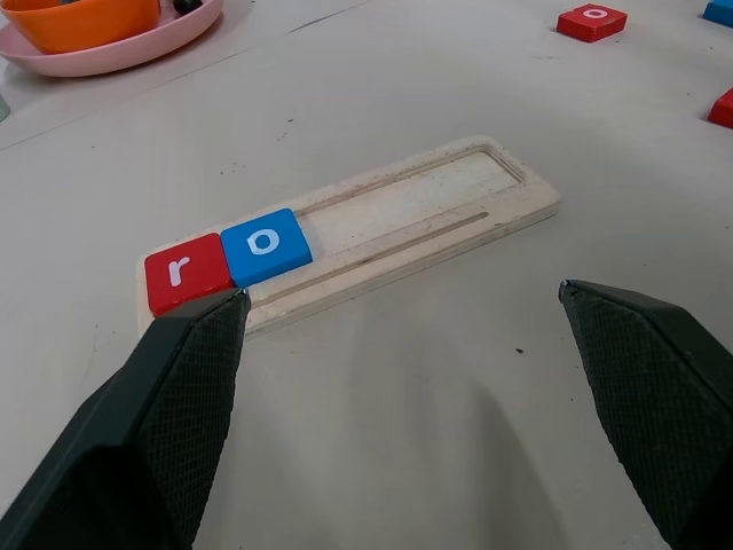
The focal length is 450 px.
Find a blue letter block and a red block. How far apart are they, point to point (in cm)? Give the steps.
Blue letter block: at (266, 246), depth ~ 17.7 cm
Red block: at (187, 272), depth ~ 17.2 cm
Difference across the image ~ 3.1 cm
Depth difference = 17.7 - 17.2 = 0.5 cm
Total distance = sqrt(difference across the image**2 + depth difference**2) = sqrt(3.1**2 + 0.5**2) = 3.1 cm
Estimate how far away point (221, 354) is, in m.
0.09
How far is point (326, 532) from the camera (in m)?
0.11
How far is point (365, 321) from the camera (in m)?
0.16
